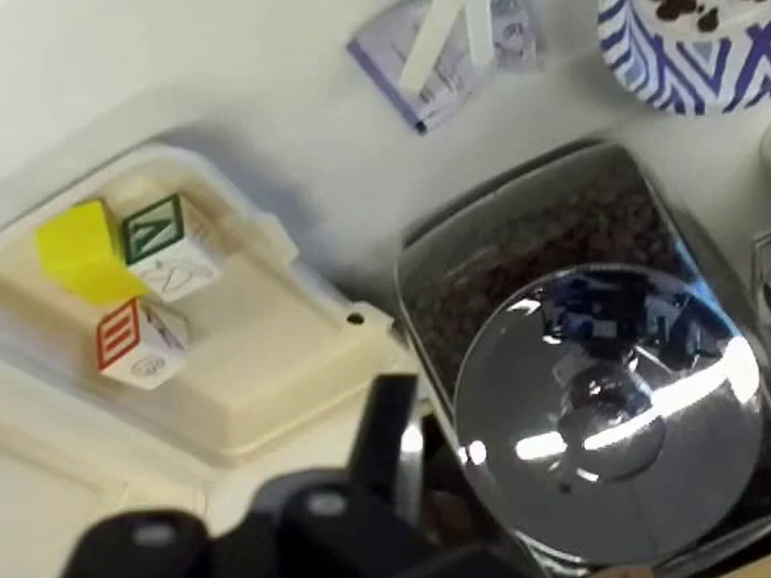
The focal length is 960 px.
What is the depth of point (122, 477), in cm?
54.4
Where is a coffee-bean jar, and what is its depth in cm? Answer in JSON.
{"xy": [598, 384], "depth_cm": 42.5}
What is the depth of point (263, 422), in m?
0.566
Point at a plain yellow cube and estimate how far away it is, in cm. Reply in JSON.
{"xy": [88, 252], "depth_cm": 41.6}
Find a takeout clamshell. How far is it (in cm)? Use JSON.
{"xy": [263, 350], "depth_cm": 53.3}
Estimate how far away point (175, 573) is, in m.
0.100
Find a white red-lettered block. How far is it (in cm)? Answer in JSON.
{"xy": [143, 343], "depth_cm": 45.4}
